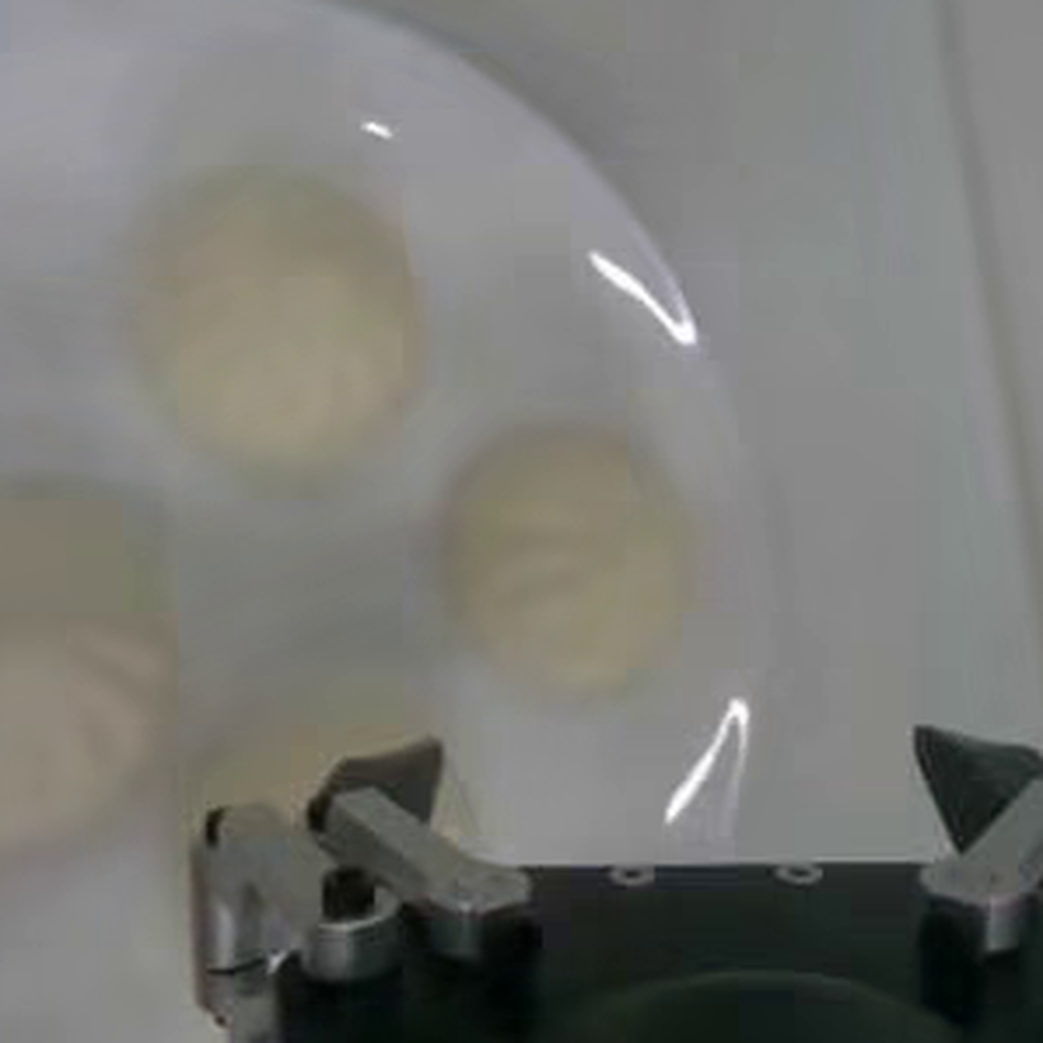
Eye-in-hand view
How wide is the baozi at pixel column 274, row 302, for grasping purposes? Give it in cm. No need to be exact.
It's about 8cm across.
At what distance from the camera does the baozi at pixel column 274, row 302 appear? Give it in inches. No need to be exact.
Depth: 13in.
